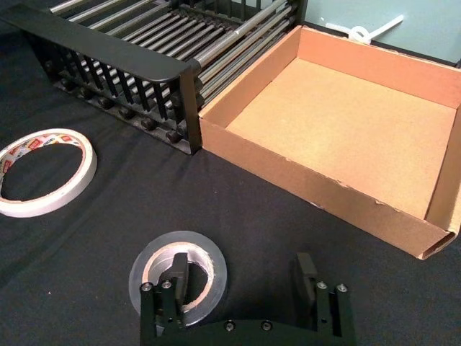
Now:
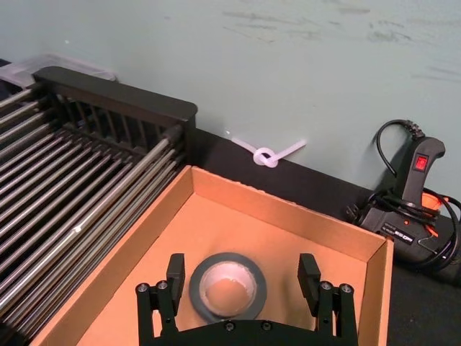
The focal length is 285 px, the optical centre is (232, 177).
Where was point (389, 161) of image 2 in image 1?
out of view
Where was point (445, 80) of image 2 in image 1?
out of view
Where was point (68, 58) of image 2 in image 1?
out of view
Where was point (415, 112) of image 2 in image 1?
out of view
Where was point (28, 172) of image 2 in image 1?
[158, 35]
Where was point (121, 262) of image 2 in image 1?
[251, 83]
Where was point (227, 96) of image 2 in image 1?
out of view
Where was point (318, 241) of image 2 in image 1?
[410, 92]
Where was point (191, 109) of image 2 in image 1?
out of view
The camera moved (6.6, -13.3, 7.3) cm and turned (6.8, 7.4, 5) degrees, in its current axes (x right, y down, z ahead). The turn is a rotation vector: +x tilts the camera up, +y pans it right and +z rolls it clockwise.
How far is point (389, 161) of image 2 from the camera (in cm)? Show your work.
Same point in image 1: out of view, so can't triangulate
Depth by eye ≈ 29.1 cm
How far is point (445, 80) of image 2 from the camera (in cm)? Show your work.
Same point in image 1: out of view, so can't triangulate
Depth by eye ≈ 22.5 cm
